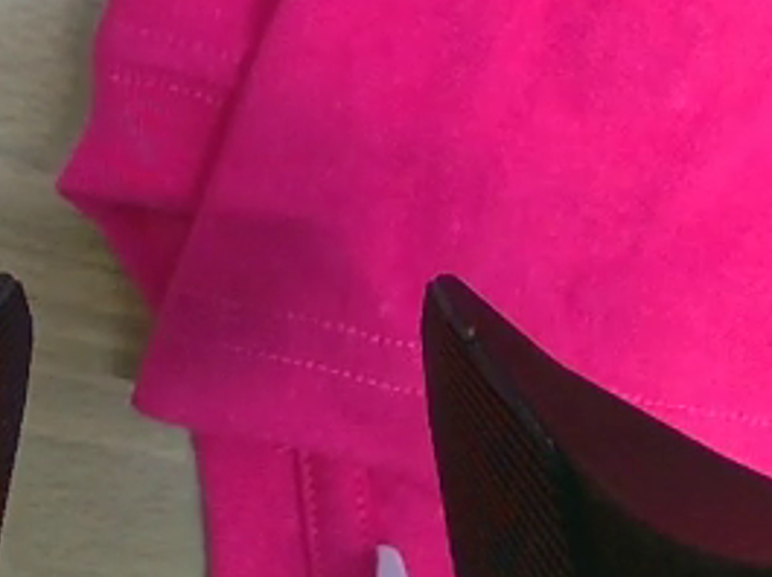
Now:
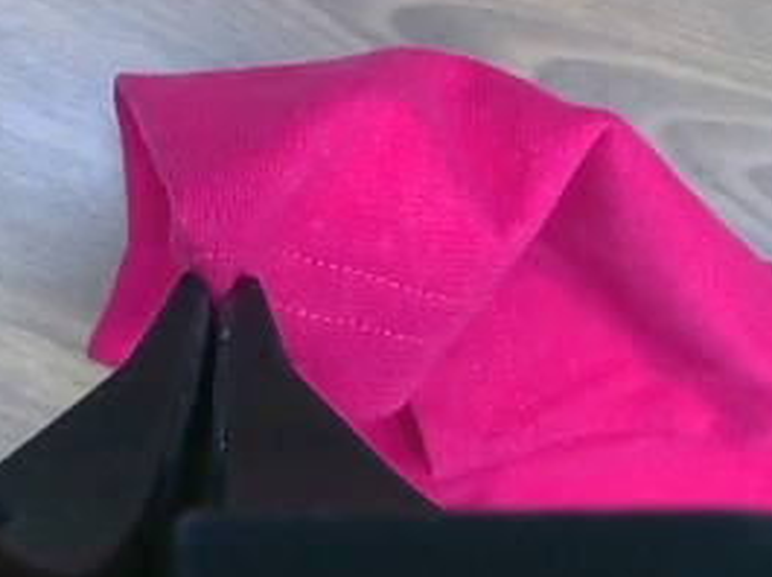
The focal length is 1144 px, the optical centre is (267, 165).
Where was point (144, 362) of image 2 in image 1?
on the gripper
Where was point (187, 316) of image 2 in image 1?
on the gripper
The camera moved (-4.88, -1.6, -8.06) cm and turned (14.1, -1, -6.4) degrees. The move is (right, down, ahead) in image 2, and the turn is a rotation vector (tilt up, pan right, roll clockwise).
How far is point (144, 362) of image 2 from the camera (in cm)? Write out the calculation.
In image 1: it moves with the camera, so can't triangulate
Depth ≈ 11.0 cm
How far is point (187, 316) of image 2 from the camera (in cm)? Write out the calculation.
In image 1: it moves with the camera, so can't triangulate
Depth ≈ 12.6 cm
